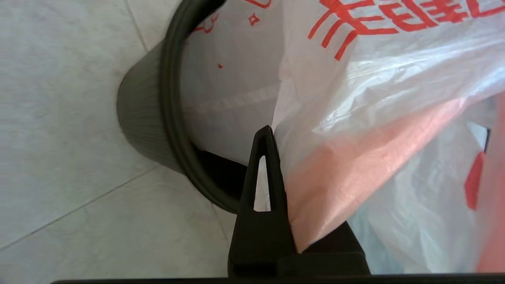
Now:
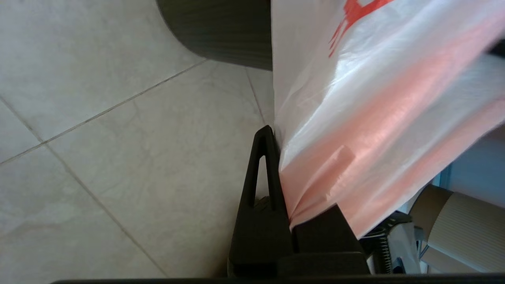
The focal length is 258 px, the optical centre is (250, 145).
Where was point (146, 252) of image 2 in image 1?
out of view
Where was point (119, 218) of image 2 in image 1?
out of view
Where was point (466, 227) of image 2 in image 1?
out of view
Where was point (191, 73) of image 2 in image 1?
[143, 178]
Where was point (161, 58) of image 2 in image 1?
[115, 168]
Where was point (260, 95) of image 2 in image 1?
hidden
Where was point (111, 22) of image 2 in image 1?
[70, 143]
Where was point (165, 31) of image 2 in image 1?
[120, 145]
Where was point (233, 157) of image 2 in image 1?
[186, 252]
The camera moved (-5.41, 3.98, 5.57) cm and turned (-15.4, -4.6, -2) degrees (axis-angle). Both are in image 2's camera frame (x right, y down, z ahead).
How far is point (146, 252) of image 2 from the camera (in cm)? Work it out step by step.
Same point in image 1: out of view, so can't triangulate
Depth ≈ 43.8 cm
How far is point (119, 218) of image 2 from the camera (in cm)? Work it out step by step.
Same point in image 1: out of view, so can't triangulate
Depth ≈ 39.5 cm
